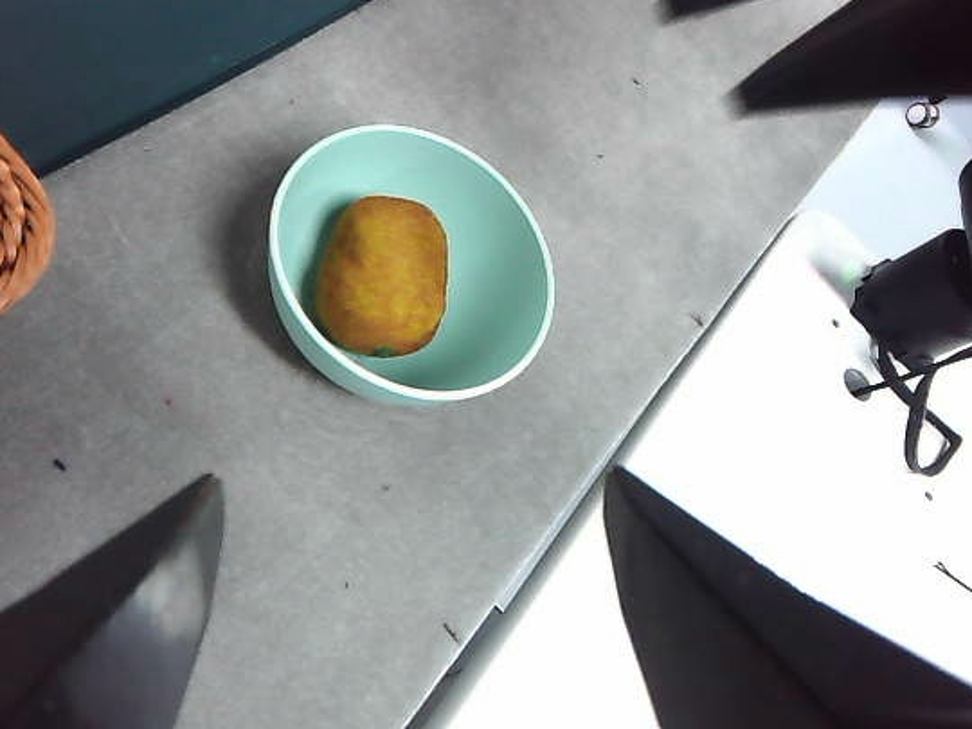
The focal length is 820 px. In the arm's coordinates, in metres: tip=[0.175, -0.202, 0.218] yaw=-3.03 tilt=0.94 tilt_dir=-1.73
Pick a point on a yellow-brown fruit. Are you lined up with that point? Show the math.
Yellow-brown fruit: at (380, 288)
Where the gripper would land if lowered vertically: (226, 660)
Gap right in the image ~ 0.037 m
Gap up in the image ~ 0.128 m
Image right, in the arm's axes = (cos(yaw), sin(yaw)) = (cos(-3.03), sin(-3.03)) = (-0.994, -0.111)
Image up, in the arm's axes = (-sin(yaw), cos(yaw)) = (0.111, -0.994)
Move = gap right * image right + gap up * image up = 0.037 * (-0.994, -0.111) + 0.128 * (0.111, -0.994) = (-0.023, -0.131) m
Target = tip + move = (0.175, -0.202) + (-0.023, -0.131) = (0.152, -0.333) m
Distance to move = sqrt((-0.023)**2 + (-0.131)**2) = 0.133 m
Lined up (within 0.02 m)? 0.133 >= 0.02, so no
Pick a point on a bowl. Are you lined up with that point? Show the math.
Bowl: at (501, 283)
Where the gripper would land if lowered vertically: (226, 660)
Gap right in the image ~ 0.098 m
Gap up in the image ~ 0.152 m
Image right, in the arm's axes = (cos(yaw), sin(yaw)) = (cos(-3.03), sin(-3.03)) = (-0.994, -0.111)
Image up, in the arm's axes = (-sin(yaw), cos(yaw)) = (0.111, -0.994)
Move = gap right * image right + gap up * image up = 0.098 * (-0.994, -0.111) + 0.152 * (0.111, -0.994) = (-0.081, -0.162) m
Target = tip + move = (0.175, -0.202) + (-0.081, -0.162) = (0.094, -0.364) m
Distance to move = sqrt((-0.081)**2 + (-0.162)**2) = 0.181 m
Lined up (within 0.02 m)? 0.181 >= 0.02, so no
